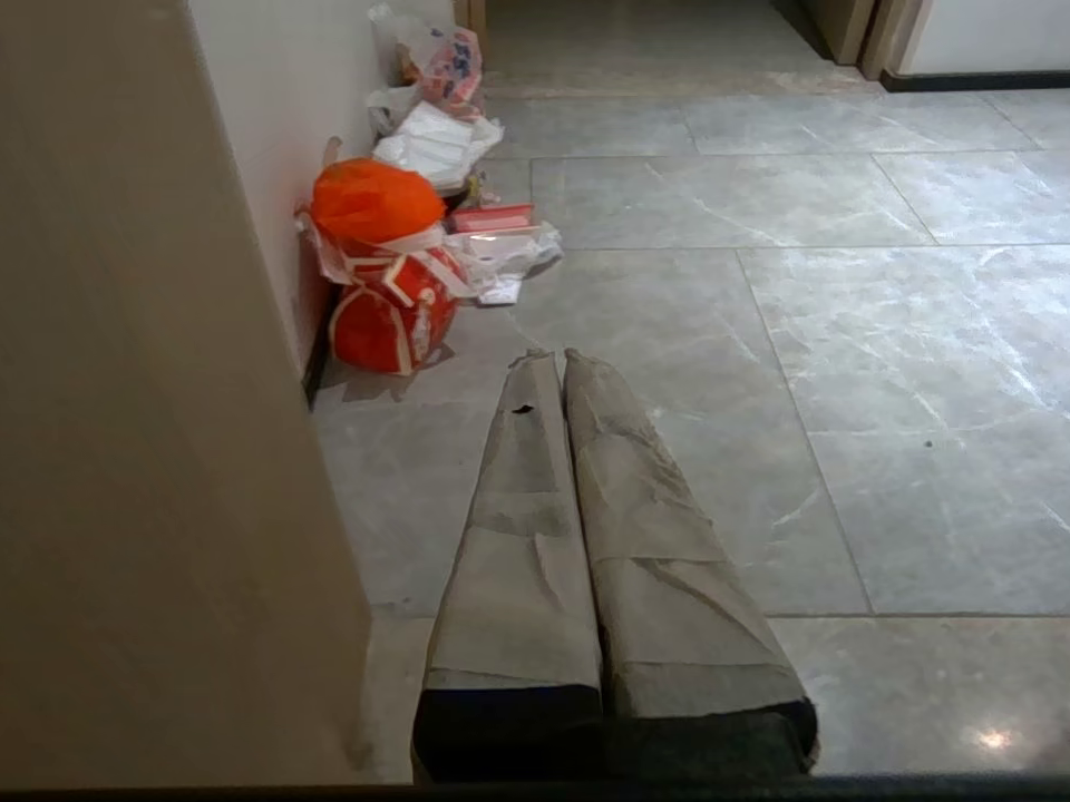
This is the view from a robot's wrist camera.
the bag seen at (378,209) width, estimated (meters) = 0.20
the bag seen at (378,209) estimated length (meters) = 0.34
